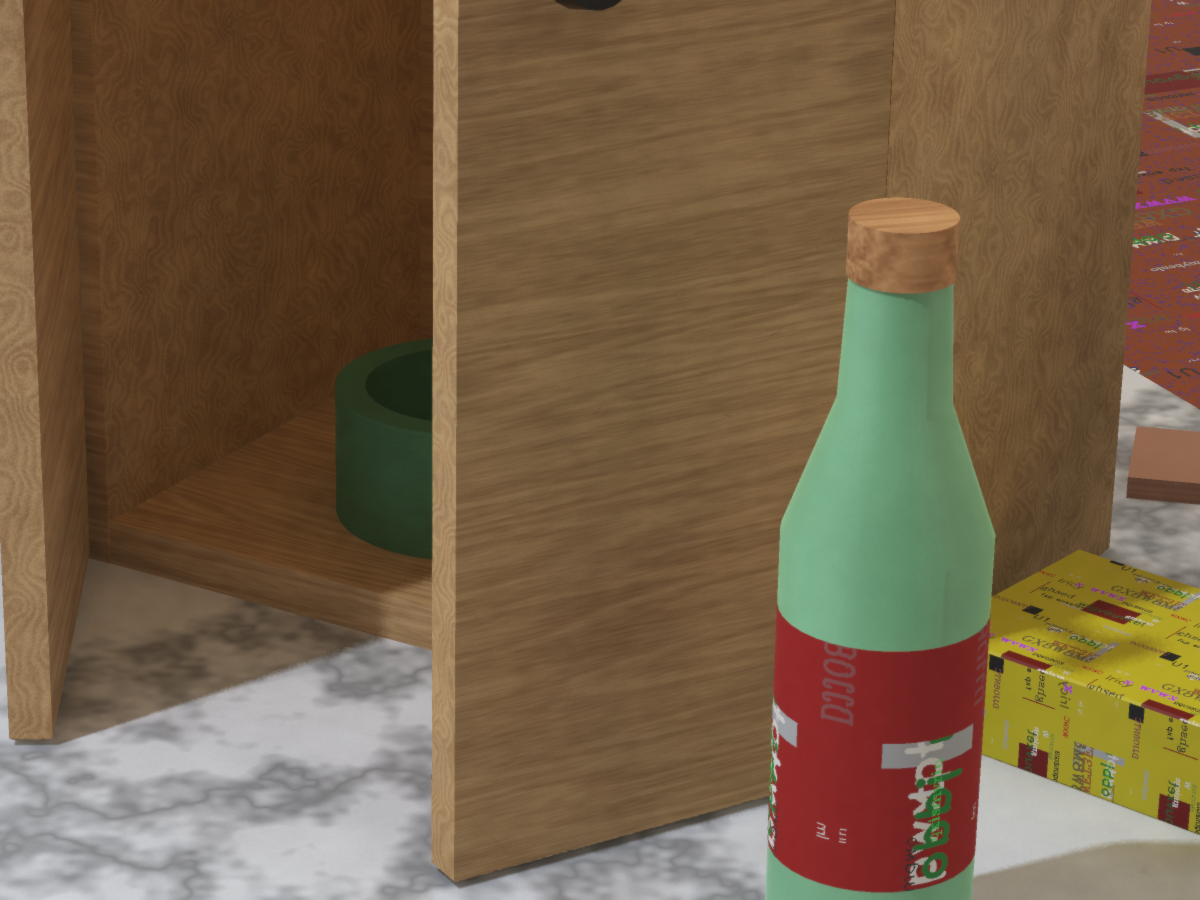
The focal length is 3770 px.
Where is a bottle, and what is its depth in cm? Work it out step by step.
Pixel: (884, 596)
Edge pixels: (779, 546), (993, 556)
Apparent span = sqrt((993 - 779)**2 + (556 - 546)**2) = 214 px
Physical span ~ 5.9 cm
Distance = focal length * physical span / apparent span = 3770 * 5.9 / 214 = 103.9 cm
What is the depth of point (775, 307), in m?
1.129
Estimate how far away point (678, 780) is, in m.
1.173
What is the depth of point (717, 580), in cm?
115.3
